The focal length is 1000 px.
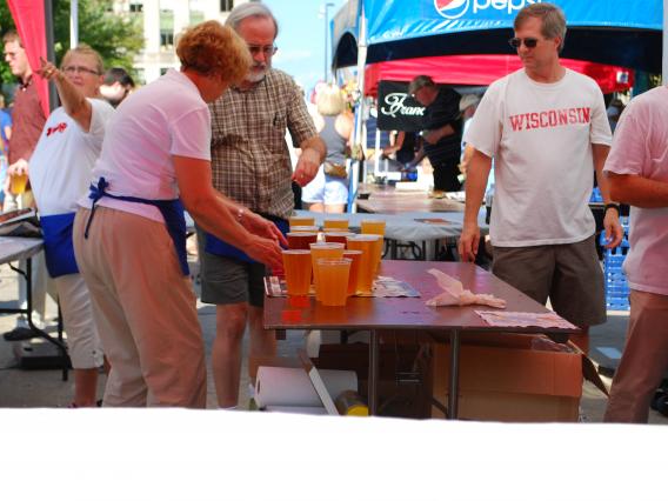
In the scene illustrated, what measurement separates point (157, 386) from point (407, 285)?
0.93m

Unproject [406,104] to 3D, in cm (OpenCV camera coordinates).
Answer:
(93, -188, 1280)

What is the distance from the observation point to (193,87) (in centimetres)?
333

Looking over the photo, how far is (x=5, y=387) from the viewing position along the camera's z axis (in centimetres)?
578

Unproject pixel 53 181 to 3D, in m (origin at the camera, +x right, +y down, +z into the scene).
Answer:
(-1.37, -0.34, 4.85)

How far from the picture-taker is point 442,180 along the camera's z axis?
34.6 ft

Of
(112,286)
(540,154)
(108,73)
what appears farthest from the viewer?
(108,73)

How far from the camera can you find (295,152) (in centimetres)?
1151

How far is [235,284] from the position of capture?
432cm

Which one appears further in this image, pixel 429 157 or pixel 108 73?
pixel 429 157

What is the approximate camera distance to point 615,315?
27.0 feet

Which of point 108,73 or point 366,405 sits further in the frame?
point 108,73

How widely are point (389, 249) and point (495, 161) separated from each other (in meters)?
4.55

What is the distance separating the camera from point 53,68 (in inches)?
177

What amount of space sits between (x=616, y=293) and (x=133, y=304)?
554 cm

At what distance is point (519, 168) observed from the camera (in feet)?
14.2

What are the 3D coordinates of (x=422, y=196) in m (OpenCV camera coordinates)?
(0.84, -0.50, 9.37)

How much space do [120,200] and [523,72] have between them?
6.61 feet

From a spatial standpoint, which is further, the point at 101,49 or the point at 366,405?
the point at 101,49

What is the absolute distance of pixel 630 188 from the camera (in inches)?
137

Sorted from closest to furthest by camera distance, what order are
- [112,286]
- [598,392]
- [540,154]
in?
[112,286]
[540,154]
[598,392]

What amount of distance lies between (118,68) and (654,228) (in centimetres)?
629

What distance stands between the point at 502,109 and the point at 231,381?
1.68 m
